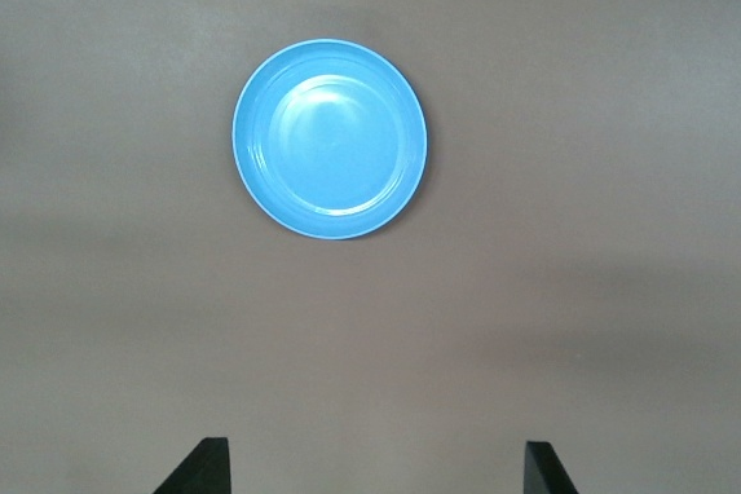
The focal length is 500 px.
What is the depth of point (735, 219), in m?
0.542
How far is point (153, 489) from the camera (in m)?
0.646
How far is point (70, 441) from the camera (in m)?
0.631
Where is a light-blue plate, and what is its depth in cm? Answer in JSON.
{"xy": [329, 123], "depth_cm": 52.0}
